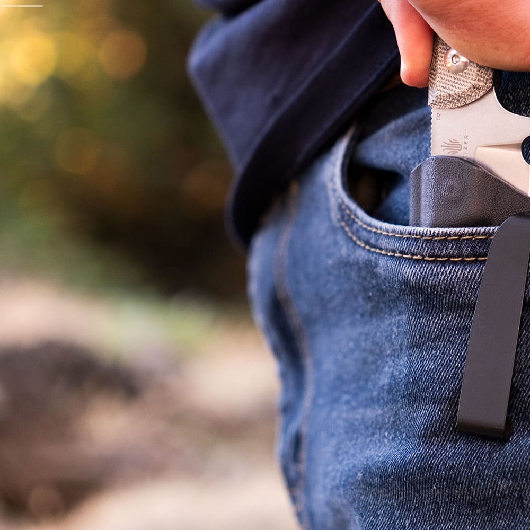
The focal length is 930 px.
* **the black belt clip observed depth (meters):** 0.297
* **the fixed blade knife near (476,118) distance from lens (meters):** 0.308
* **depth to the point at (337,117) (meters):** 0.370
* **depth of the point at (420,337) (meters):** 0.320
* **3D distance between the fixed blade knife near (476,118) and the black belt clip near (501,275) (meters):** 0.053
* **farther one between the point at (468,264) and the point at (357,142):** point at (357,142)
